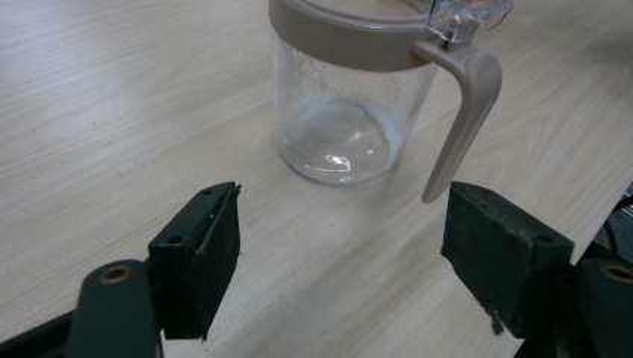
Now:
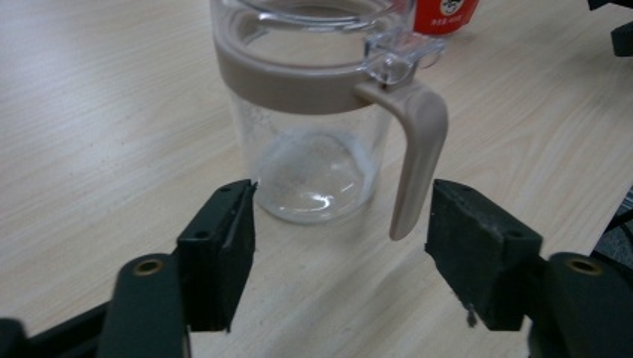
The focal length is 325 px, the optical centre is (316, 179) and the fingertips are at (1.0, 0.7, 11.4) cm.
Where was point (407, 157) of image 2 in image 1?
[459, 117]
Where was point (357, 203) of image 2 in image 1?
[382, 169]
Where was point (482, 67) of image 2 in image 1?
[504, 48]
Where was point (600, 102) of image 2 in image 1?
[614, 90]
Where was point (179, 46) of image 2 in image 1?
[198, 2]
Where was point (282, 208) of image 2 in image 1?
[310, 167]
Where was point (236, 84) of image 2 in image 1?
[289, 34]
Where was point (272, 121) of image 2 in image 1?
[323, 75]
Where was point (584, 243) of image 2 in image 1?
[594, 219]
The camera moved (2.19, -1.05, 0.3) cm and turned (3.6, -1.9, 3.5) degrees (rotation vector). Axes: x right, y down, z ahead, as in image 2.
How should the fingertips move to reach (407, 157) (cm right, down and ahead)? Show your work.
In image 1: (459, 117)
Lens distortion: small
Without the rotation = (459, 117) rotated by (-3.6, 1.9, -3.5) degrees = (467, 128)
Disparity in x = 467 − 407 = 60 px
Pixels from centre = 467 − 316 = 151 px
Depth = (focal length × move right − pixels from centre × move ahead) ÷ disparity = (325 × 2.19 − 151 × 0.3) ÷ 60 = (711.75 − 45.3) ÷ 60 = 666.45 ÷ 60 = 11.1 cm
Right of the camera = (x − centre x) × depth ÷ focal length = (407 − 316) × 11.1 ÷ 325 = 3.1 cm
Down from the camera = (y − centre y) × depth ÷ focal length = (157 − 179) × 11.1 ÷ 325 = -0.8 cm
Offset = (right, down, depth) − fingertips = (3.1, -0.8, 11.1) − (1.0, 0.7, 11.4) = (2.1, -1.5, -0.3) cm
Between the fingers? maybe
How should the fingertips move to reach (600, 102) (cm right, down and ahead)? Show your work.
In image 1: (614, 90)
Lens distortion: small
Without the rotation = (614, 90) rotated by (-3.6, 1.9, -3.5) degrees = (624, 91)
Disparity in x = 624 − 600 = 24 px
Pixels from centre = 624 − 316 = 308 px
Depth = (focal length × move right − pixels from centre × move ahead) ÷ disparity = (325 × 2.19 − 308 × 0.3) ÷ 24 = (711.75 − 92.4) ÷ 24 = 619.35 ÷ 24 = 25.8 cm
Right of the camera ≈ 22.8 cm
Down from the camera ≈ -6.2 cm
Offset = (right, down, depth) − fingertips = (22.8, -6.2, 25.8) − (1.0, 0.7, 11.4) = (21.8, -6.9, 14.4) cm
Between the fingers? no
